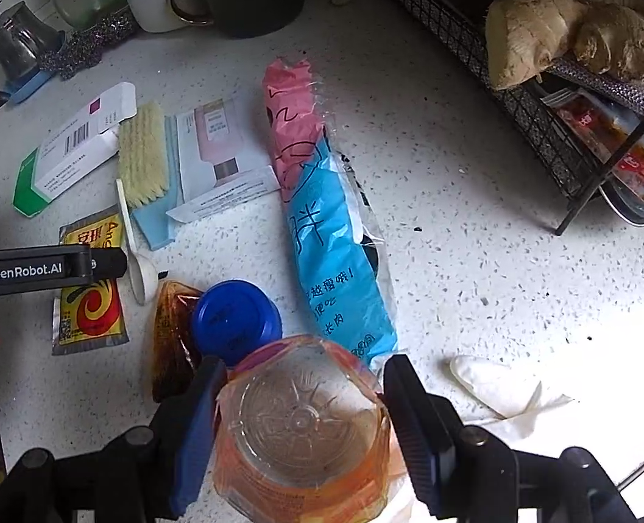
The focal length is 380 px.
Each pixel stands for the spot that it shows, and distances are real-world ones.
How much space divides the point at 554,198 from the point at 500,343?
9.0 centimetres

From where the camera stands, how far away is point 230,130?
0.761 feet

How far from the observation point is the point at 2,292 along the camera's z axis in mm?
125

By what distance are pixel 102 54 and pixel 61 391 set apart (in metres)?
0.364

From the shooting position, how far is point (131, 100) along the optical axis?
240 millimetres

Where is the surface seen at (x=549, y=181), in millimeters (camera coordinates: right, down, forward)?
(132, -47, 184)

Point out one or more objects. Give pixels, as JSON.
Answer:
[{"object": "clear plastic bottle", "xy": [301, 438]}]

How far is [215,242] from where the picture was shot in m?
0.206

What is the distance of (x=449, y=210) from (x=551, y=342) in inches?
3.42

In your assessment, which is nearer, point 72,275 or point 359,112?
point 72,275

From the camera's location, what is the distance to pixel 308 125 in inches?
7.72

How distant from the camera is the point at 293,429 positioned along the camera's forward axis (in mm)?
96

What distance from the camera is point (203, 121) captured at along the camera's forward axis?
0.787 ft

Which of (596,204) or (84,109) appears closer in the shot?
(596,204)

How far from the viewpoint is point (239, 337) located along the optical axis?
0.539 feet

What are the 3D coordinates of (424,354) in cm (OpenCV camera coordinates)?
(4.8, 4.3, 16.4)

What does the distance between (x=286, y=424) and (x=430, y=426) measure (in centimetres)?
4.1

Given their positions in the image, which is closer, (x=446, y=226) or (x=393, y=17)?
(x=446, y=226)
